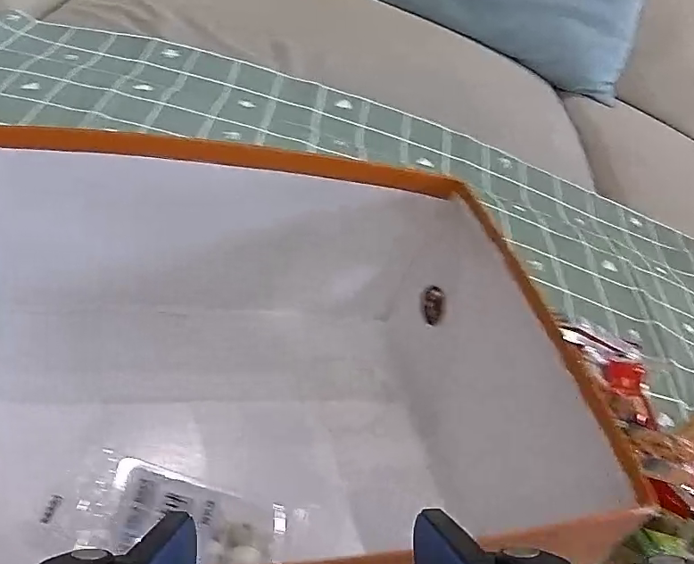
range to the spot at pixel 442,58 (mm): 904
range delta the spot at pixel 55,70 minus the spot at pixel 433,545 (mm): 449
distance camera to the spot at pixel 325,483 (mm): 331
the spot at pixel 431,186 depth value (mm): 371
camera range to the spot at pixel 82,413 (mm): 310
depth reading for the spot at pixel 246,471 (mm): 320
distance between the spot at pixel 246,471 and the spot at pixel 325,483 (mm): 41
the spot at pixel 82,413 to the spot at pixel 431,186 dist (mm): 223
